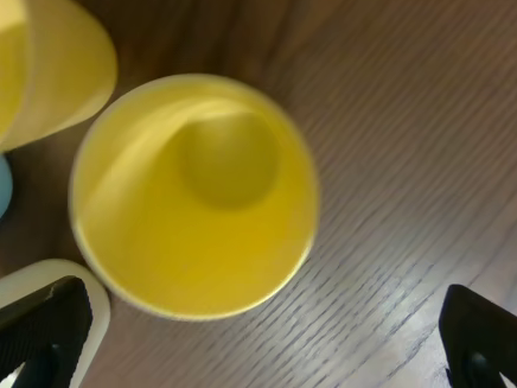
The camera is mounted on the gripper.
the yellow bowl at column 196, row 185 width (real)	7.6 centimetres.
